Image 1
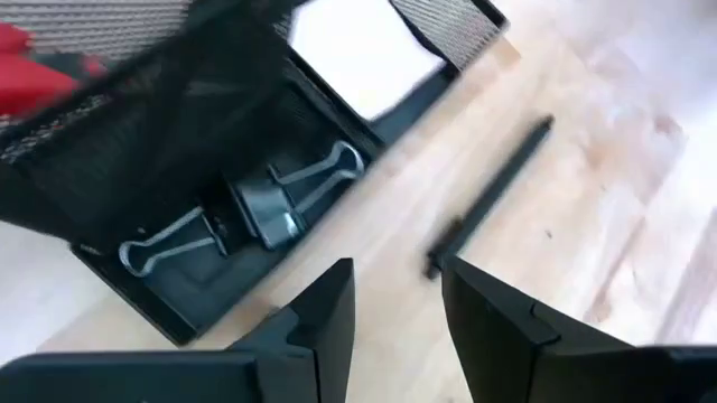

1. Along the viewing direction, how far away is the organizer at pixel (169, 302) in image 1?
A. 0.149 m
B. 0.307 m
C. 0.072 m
A.
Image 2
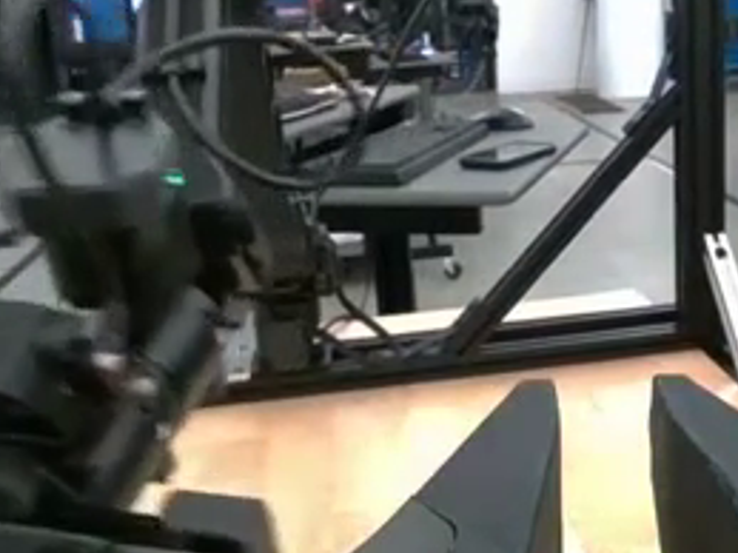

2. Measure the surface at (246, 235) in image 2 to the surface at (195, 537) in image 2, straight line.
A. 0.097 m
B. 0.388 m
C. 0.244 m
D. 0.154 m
D.
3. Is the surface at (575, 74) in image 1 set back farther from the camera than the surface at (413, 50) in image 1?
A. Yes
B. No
A.
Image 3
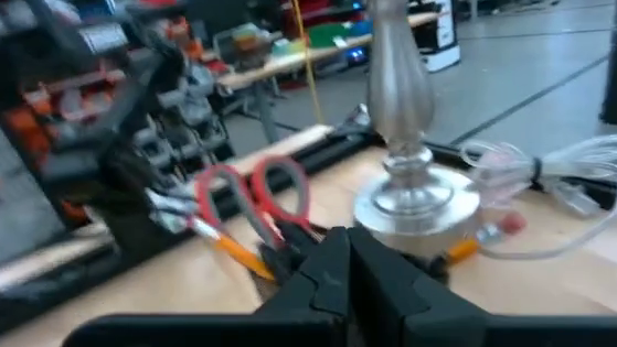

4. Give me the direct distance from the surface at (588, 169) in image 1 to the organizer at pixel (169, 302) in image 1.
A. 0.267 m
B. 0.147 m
A.
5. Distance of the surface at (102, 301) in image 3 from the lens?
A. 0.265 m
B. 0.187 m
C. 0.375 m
C.
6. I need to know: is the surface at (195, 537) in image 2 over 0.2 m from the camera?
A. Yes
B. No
A.
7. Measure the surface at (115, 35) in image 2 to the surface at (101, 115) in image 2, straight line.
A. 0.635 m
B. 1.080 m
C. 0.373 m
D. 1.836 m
B.
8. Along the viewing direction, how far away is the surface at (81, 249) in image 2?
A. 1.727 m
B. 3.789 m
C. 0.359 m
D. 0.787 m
C.
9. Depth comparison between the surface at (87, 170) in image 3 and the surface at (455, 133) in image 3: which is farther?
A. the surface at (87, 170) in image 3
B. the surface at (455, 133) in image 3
B.
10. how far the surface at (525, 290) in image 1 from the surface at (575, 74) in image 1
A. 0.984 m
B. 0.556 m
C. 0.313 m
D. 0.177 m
D.
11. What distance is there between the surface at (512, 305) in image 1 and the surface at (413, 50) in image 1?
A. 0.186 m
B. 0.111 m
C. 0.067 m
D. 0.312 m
A.
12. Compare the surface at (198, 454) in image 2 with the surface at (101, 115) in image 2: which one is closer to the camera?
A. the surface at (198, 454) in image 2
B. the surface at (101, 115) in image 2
B.
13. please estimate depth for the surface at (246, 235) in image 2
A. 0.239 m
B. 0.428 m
B.
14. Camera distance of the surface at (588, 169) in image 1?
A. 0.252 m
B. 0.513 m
A.
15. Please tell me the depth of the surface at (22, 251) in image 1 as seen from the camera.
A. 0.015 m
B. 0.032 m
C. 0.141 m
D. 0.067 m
C.
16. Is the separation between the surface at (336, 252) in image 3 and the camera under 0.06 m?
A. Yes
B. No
B.
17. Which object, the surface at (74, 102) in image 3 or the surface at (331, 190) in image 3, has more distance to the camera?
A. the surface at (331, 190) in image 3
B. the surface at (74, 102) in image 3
B.
